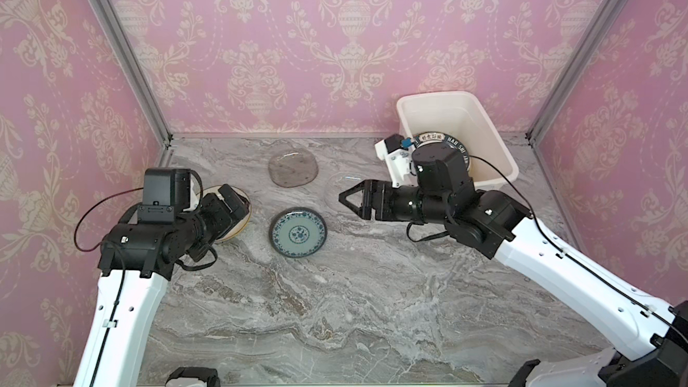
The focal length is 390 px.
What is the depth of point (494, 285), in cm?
92.4
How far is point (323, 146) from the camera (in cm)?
121.5
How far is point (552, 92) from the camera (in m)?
1.133
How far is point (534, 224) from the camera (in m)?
0.499
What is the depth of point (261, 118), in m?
1.224
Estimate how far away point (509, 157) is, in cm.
94.4
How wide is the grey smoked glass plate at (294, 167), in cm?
15.4
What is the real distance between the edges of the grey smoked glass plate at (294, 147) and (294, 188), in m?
0.132
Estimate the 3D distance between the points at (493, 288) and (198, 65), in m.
0.963
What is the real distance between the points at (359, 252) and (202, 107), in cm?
65.4
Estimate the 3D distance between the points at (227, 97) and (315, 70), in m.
0.288
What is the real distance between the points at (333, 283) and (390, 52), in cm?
62.0
